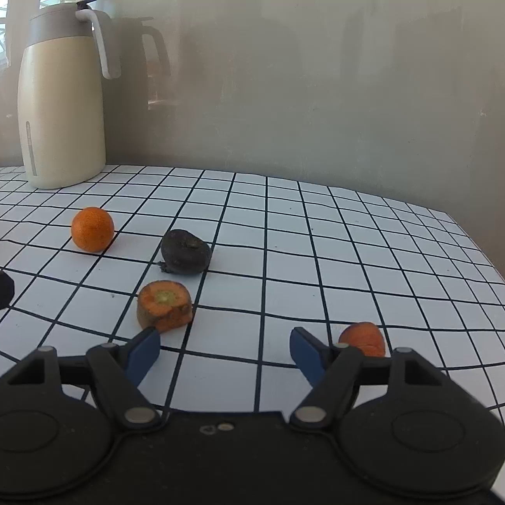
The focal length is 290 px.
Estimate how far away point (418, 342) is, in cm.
17.9
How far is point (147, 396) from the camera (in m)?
0.142
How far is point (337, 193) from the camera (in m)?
0.396
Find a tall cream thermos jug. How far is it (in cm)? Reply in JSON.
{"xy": [59, 84], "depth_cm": 27.3}
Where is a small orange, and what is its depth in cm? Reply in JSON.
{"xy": [92, 225], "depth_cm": 22.3}
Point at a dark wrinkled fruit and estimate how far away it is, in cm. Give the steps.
Pixel: (187, 255)
Opposite edges: (161, 251), (210, 252)
Size in pixels = √((210 - 161)² + (252 - 251)²) = 49 px
True size ≈ 3.8 cm
Depth = focal length × true size / size in pixels = 290 × 3.8 / 49 = 22.5 cm
